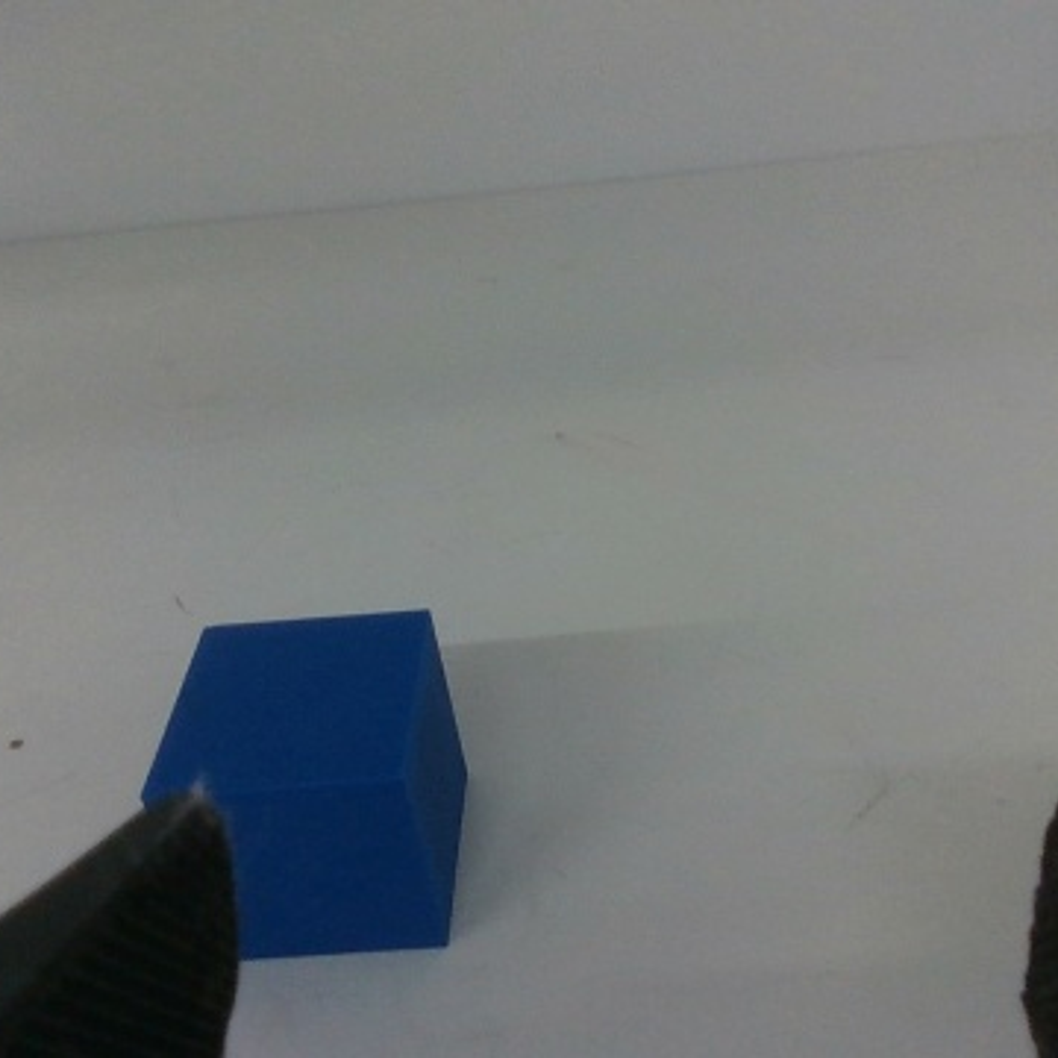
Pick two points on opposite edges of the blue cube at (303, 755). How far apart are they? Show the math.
True size ≈ 6.9 cm
Edge pixels: (295, 622), (316, 953)
Apparent size = √((316 − 295)² + (953 − 622)²) = 332 px
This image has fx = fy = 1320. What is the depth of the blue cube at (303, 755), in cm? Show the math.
Distance from the camera = focal length × true size / apparent size = 1320 × 6.9 / 332 = 27.4 cm
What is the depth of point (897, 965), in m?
0.26
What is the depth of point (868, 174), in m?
0.60
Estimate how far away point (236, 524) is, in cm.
42.2
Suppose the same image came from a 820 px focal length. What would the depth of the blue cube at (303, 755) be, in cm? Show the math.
Distance from the camera = focal length × true size / apparent size = 820 × 6.9 / 332 = 17.0 cm
